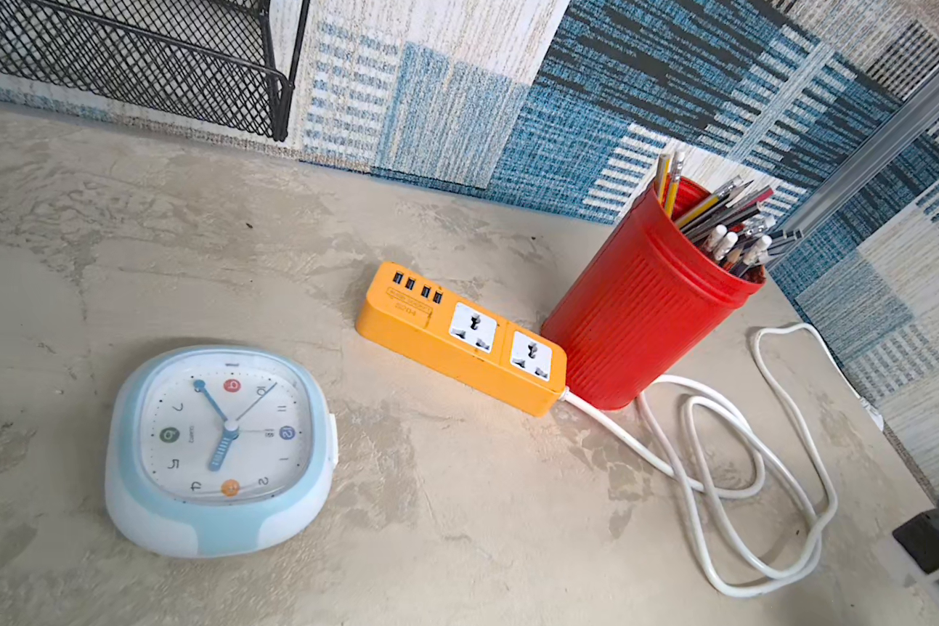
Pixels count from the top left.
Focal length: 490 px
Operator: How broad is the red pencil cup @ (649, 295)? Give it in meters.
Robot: 0.097 meters.
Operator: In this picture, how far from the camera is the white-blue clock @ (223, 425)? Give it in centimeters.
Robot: 23.2 centimeters.
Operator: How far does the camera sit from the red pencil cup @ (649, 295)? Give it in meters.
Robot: 0.348 meters.
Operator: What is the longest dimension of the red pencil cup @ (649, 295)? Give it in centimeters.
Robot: 14.7 centimeters.
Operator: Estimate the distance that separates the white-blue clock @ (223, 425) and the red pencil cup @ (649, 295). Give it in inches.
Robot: 10.8 inches.
